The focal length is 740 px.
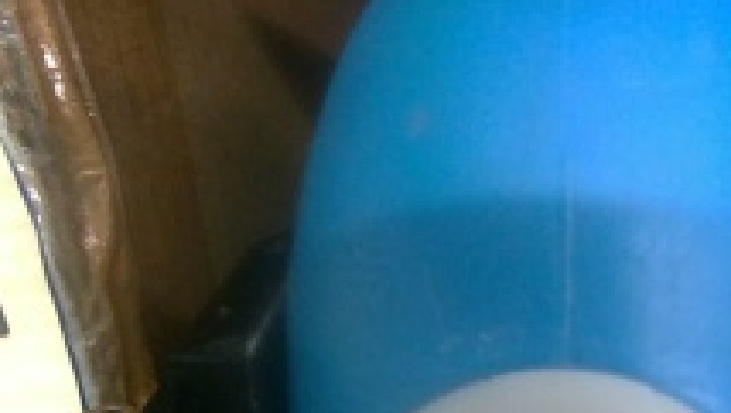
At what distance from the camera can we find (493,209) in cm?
6.8

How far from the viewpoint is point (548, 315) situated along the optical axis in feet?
0.218

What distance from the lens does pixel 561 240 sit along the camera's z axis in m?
0.066

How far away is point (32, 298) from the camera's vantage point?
0.302 meters

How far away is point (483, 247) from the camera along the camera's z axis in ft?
0.224

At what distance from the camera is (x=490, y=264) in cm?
6.8

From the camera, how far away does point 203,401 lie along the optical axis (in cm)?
7.7

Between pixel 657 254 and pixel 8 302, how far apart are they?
291mm

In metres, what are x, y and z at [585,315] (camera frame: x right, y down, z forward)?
(0.020, 0.010, 0.066)

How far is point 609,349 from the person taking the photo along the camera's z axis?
0.065m

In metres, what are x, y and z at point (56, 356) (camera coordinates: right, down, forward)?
(-0.122, 0.061, 0.310)

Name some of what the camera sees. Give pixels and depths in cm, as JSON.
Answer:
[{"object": "blue bottle", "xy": [572, 206], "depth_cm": 6.6}]
